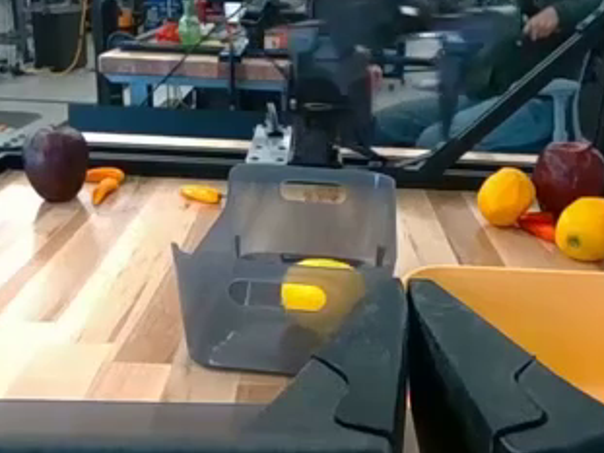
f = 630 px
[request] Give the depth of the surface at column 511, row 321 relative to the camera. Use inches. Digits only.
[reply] 14.1
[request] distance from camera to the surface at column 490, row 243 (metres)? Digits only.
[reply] 0.614
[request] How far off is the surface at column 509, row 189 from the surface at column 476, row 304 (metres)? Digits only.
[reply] 0.333
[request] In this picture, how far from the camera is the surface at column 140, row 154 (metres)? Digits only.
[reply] 0.800
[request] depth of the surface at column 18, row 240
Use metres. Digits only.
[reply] 0.590
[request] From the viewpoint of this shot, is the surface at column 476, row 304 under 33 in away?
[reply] yes
